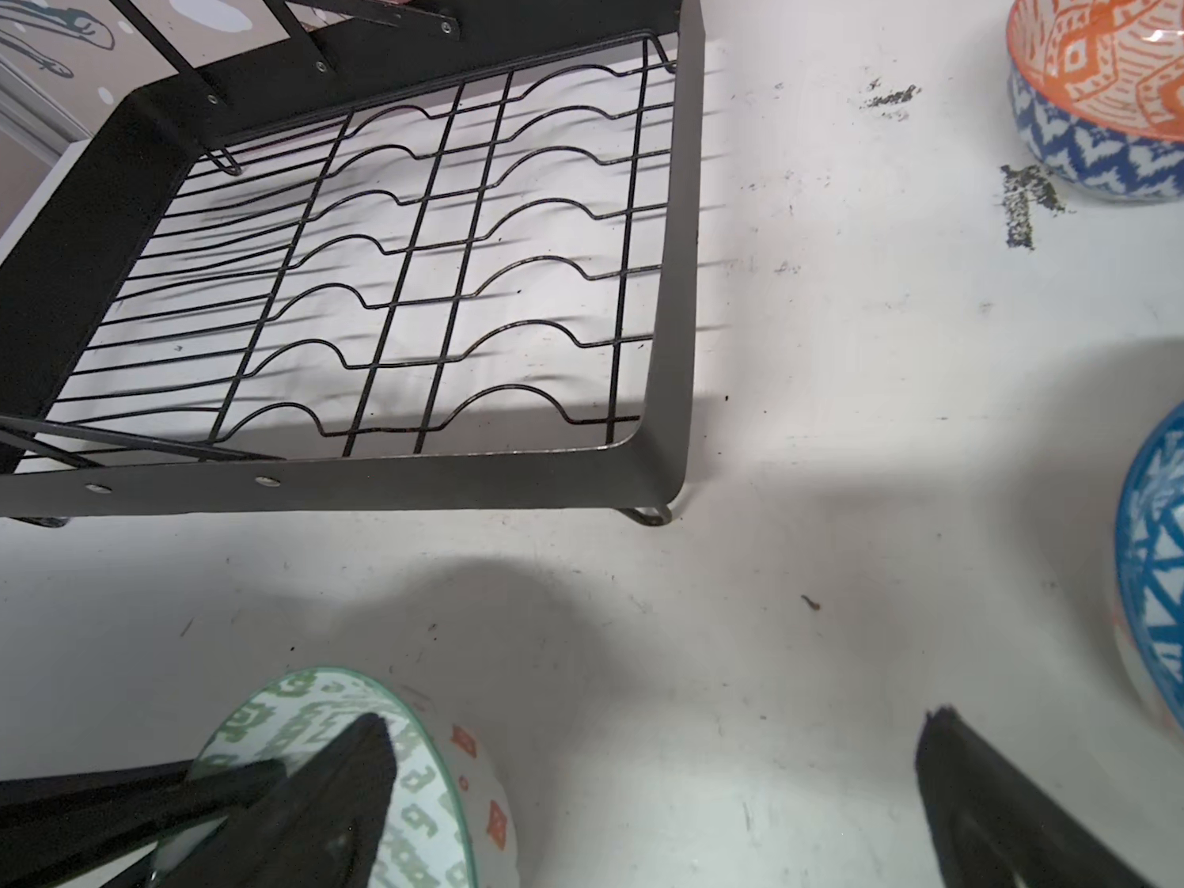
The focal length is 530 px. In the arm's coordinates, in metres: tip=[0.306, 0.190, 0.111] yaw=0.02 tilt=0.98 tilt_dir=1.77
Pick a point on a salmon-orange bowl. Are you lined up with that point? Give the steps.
Salmon-orange bowl: at (1182, 48)
Going straight down, the gripper lands at: (725, 737)
Gap right in the picture ≈ 0.212 m
Gap up in the picture ≈ 0.239 m
Picture right, in the arm's axes = (cos(yaw), sin(yaw)) = (cos(0.02), sin(0.02)) = (1.000, 0.020)
Picture up, in the arm's axes = (-sin(yaw), cos(yaw)) = (-0.020, 1.000)
Move = gap right · picture right + gap up · picture up = 0.212 · (1.000, 0.020) + 0.239 · (-0.020, 1.000) = (0.207, 0.243) m
Goal = tip + move = (0.306, 0.190) + (0.207, 0.243) = (0.513, 0.433) m
Length of the move = √(0.207² + 0.243²) = 0.319 m
Lined up (within 0.02 m)? 0.319 ≥ 0.02, so no
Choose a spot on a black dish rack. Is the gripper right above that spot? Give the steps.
Black dish rack: at (673, 254)
Going straight down, the gripper lands at: (725, 737)
Gap right in the picture ≈ 0.000 m
Gap up in the picture ≈ 0.145 m
Picture right, in the arm's axes = (cos(yaw), sin(yaw)) = (cos(0.02), sin(0.02)) = (1.000, 0.020)
Picture up, in the arm's axes = (-sin(yaw), cos(yaw)) = (-0.020, 1.000)
Move = gap right · picture right + gap up · picture up = 0.000 · (1.000, 0.020) + 0.145 · (-0.020, 1.000) = (-0.003, 0.145) m
Goal = tip + move = (0.306, 0.190) + (-0.003, 0.145) = (0.303, 0.335) m
Length of the move = √((-0.003)² + 0.145²) = 0.145 m
Lined up (within 0.02 m)? 0.145 ≥ 0.02, so no
